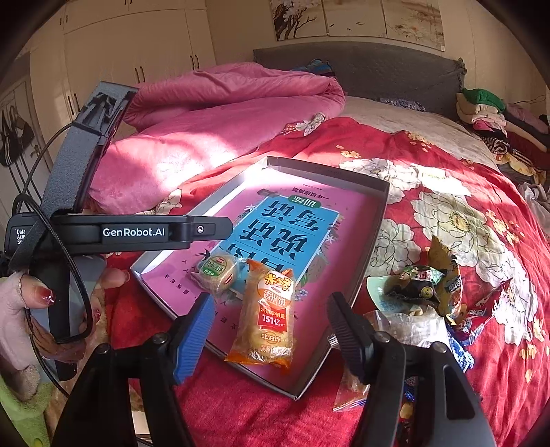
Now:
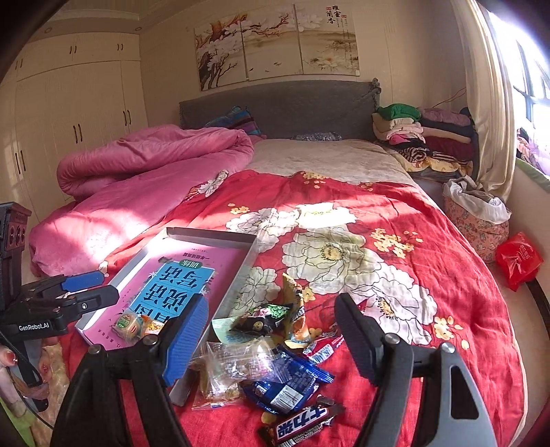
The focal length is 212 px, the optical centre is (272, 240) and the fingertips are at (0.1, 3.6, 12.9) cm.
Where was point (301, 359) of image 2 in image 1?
[459, 338]
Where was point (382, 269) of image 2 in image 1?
[505, 253]
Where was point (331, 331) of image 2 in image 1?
[479, 309]
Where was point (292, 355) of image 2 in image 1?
[452, 332]
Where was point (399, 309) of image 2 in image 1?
[517, 299]
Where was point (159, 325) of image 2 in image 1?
[281, 278]
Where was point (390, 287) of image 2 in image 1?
[512, 274]
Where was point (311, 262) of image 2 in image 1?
[444, 227]
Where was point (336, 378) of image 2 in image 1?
[475, 364]
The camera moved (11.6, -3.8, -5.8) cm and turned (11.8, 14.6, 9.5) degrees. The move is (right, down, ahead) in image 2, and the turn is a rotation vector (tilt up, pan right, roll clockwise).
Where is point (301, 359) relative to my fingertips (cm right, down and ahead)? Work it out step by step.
In image 1: (459, 338)
Lens distortion: too large to triangulate
Depth ≈ 19.5 cm
Right of the camera ≈ 3.0 cm
Down from the camera ≈ 12.4 cm
From the fingertips = (right, down, depth) - fingertips = (3.0, 12.4, 19.5) - (0.1, 3.6, 12.9) = (2.9, 8.8, 6.6) cm
Would closing now pinch that exact spot? no
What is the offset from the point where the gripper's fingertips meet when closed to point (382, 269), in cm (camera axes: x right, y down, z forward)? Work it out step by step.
In image 1: (505, 253)
Lens distortion: too large to triangulate
Depth ≈ 29.0 cm
Right of the camera ≈ 16.8 cm
Down from the camera ≈ 4.4 cm
From the fingertips = (right, down, depth) - fingertips = (16.8, 4.4, 29.0) - (0.1, 3.6, 12.9) = (16.7, 0.8, 16.1) cm
Would closing now pinch that exact spot? no
